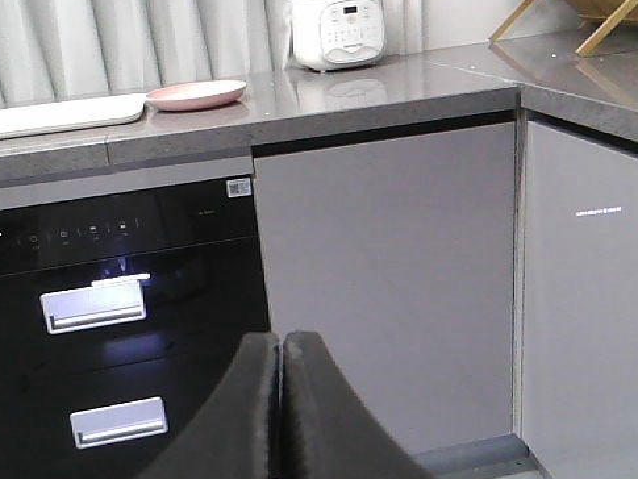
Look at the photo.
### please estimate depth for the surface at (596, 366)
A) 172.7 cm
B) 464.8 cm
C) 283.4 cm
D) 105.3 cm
D

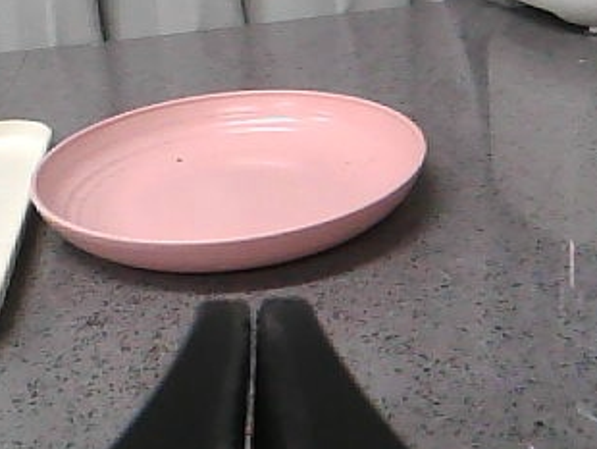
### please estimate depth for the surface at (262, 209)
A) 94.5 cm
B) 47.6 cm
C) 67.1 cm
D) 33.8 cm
B

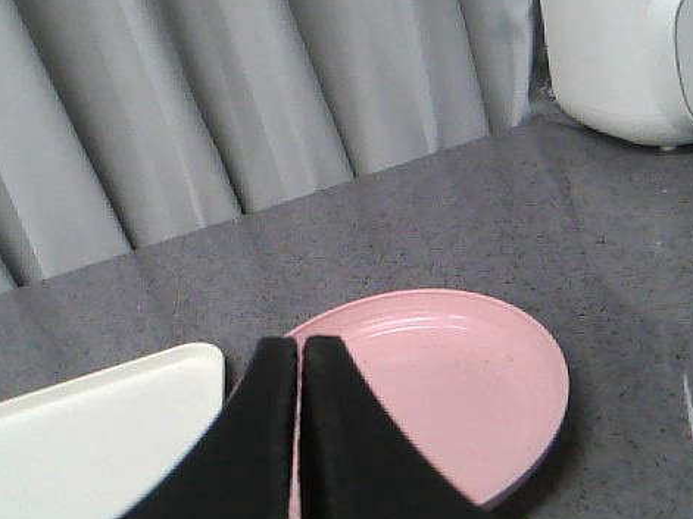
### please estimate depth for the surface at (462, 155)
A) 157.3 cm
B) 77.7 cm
B

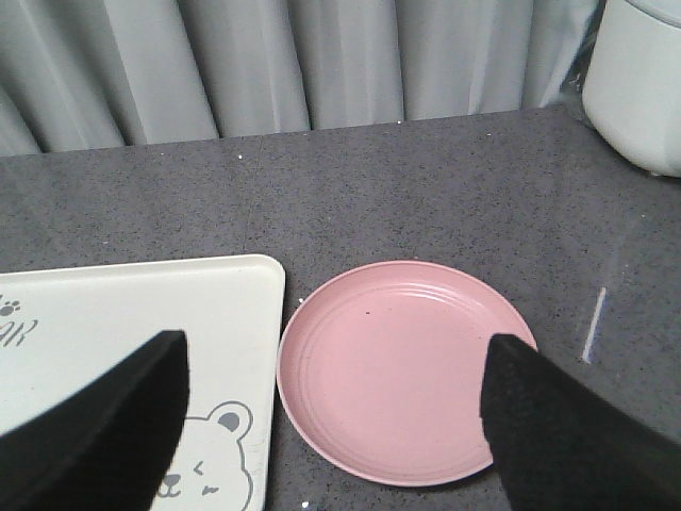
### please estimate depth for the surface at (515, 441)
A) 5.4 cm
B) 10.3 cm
B

